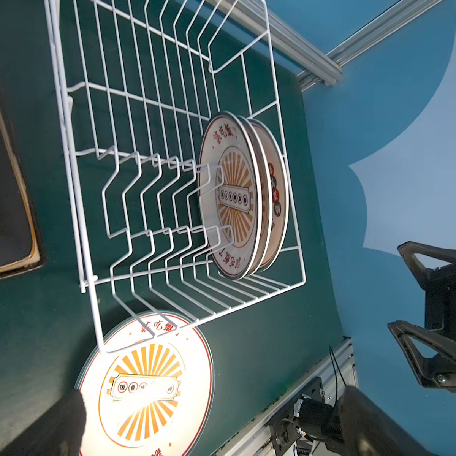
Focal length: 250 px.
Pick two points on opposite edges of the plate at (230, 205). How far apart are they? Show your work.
Actual span ~ 19.2 cm
Edge pixels: (230, 113), (230, 277)
Apparent span = 277 - 113 = 164 px
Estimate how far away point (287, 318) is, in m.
0.564
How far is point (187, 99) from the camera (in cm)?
41.9
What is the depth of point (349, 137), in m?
0.683
